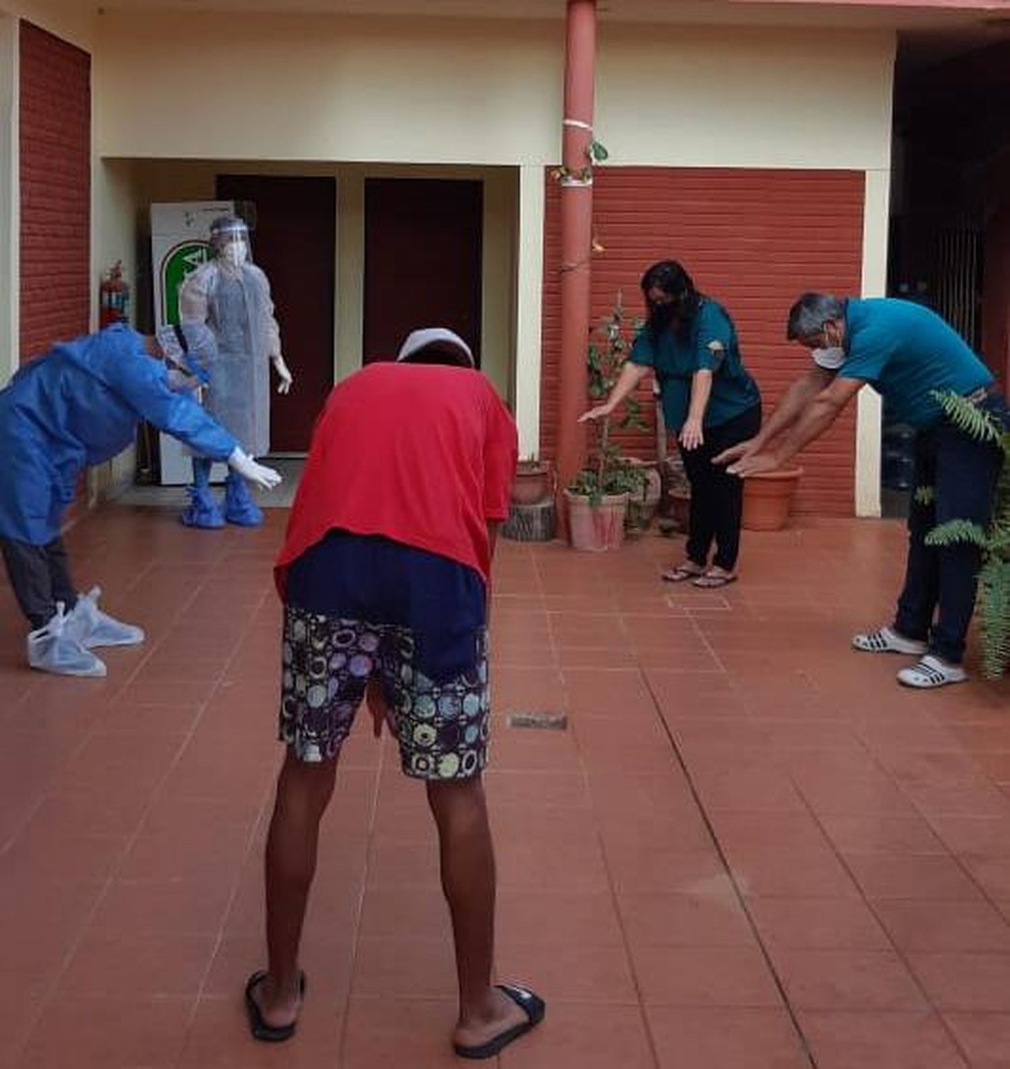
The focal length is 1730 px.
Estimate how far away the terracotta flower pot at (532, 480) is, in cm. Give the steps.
Endpoints: (532, 460), (532, 504)
True size ≈ 25.1 cm
Size in the image = 504 - 460 = 44 px
Distance from the camera = focal length * true size / size in the image = 1730 * 25.1 / 44 = 986.9 cm
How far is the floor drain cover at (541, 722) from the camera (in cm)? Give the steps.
Endpoints: (507, 721), (568, 722)
True size ≈ 21.3 cm
Size in the image = sqrt((568 - 507)^2 + (722 - 721)^2) = 61 px
Distance from the camera = focal length * true size / size in the image = 1730 * 21.3 / 61 = 604.1 cm
